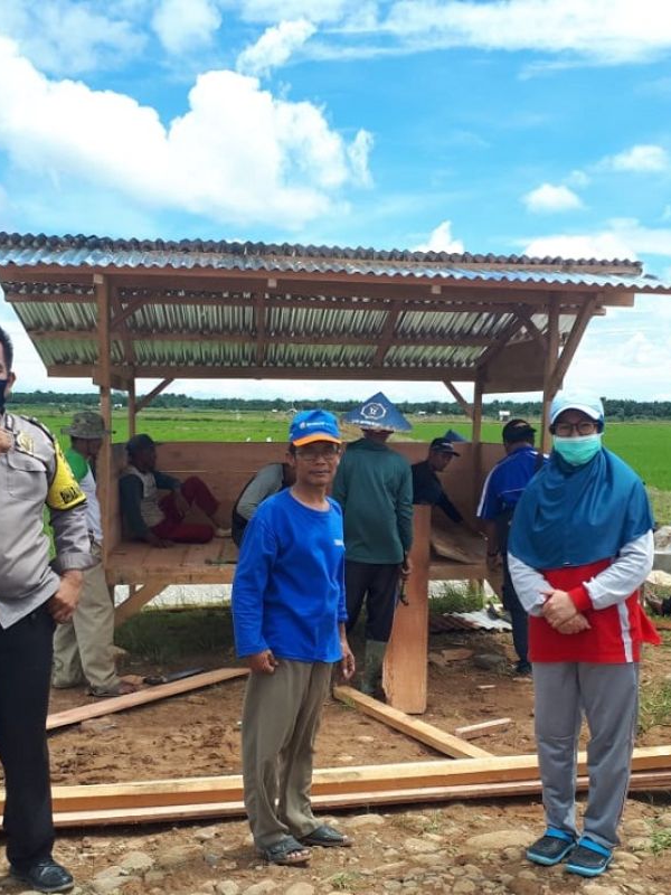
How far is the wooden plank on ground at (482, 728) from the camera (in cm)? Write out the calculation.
Endpoints: (454, 735), (512, 721)
Actual span ≈ 36.5 cm
Span in pixels = sqrt((512 - 454)^2 + (735 - 721)^2) = 60 px
Focal length ≈ 920 px
Distance from the camera = focal length * actual span / span in pixels = 920 * 36.5 / 60 = 559.7 cm
